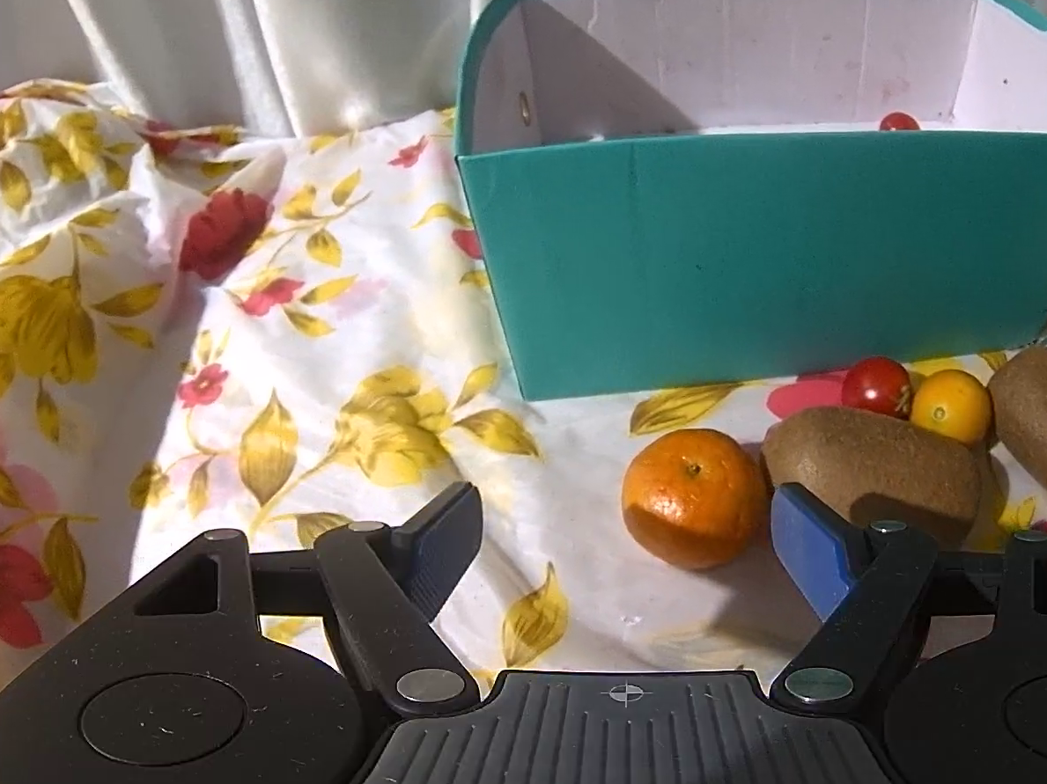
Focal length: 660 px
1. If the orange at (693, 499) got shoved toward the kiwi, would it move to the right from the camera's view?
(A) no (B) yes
(B) yes
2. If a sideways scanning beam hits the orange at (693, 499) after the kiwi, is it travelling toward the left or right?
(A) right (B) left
(B) left
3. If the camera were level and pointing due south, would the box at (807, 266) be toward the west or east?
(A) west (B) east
(A) west
